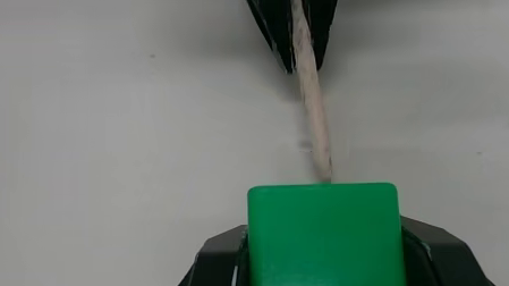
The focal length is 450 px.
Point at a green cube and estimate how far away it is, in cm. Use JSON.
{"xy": [327, 261], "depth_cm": 7.8}
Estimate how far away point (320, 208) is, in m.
0.081
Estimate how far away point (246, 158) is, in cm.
11.5
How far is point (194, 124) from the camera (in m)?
0.120
